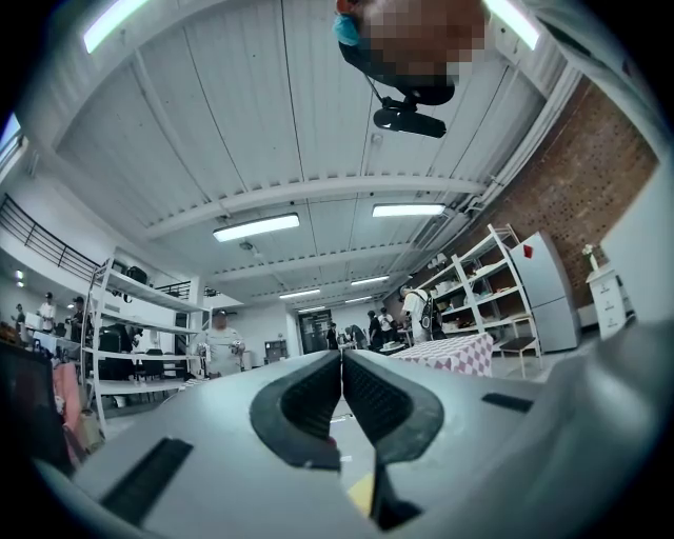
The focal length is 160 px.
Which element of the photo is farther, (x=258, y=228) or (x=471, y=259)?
(x=471, y=259)

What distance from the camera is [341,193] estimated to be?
1882 millimetres

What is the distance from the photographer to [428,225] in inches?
115.96

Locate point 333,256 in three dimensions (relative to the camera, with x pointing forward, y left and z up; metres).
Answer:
(3.711, 0.157, 0.355)

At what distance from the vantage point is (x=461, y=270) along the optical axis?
254.5 cm

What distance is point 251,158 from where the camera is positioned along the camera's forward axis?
1360 mm

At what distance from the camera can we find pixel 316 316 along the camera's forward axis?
19.040 feet

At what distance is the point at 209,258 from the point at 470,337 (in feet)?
14.148

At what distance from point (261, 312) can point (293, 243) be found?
3420 mm

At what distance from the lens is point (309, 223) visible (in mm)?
2594

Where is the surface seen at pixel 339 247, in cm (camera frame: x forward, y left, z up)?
(351.7, 0.8, 52.7)

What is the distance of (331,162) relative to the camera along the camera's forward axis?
164.7cm

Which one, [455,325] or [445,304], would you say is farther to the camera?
[445,304]

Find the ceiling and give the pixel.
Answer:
[263, 125]

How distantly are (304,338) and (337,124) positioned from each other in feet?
19.542

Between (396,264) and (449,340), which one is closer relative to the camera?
(449,340)

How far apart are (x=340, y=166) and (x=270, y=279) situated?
3.492 metres

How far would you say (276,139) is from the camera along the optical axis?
1.255 metres
